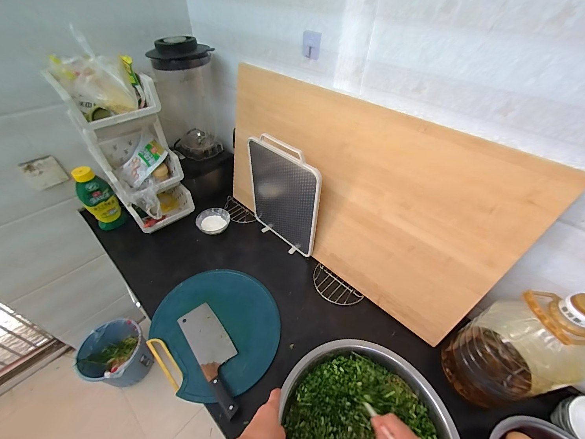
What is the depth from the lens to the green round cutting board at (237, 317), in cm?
69.6
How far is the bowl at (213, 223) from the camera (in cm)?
94.6
